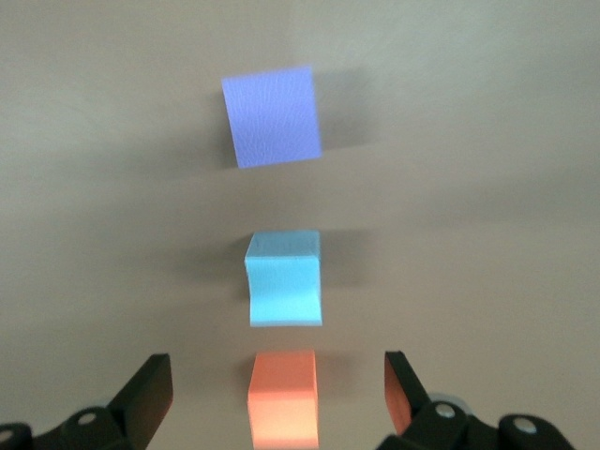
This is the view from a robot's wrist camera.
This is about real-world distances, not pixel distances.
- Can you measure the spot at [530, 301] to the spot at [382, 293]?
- ~5.8 inches
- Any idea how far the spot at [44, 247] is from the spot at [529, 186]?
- I get 17.9 inches.
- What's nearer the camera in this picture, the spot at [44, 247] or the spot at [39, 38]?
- The spot at [39, 38].
